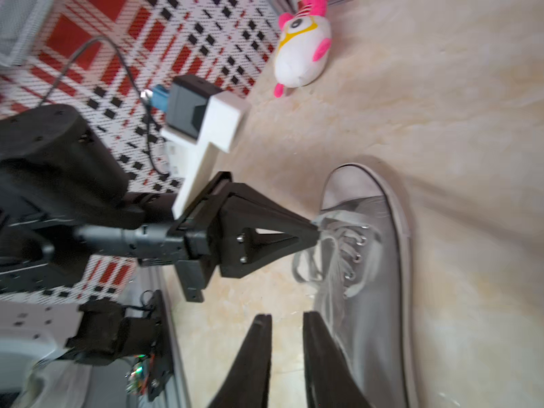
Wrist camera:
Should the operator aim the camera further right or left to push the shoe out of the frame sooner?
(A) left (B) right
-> (A)
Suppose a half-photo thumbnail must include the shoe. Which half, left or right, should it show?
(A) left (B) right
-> (B)
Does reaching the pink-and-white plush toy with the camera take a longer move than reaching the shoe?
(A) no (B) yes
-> (B)
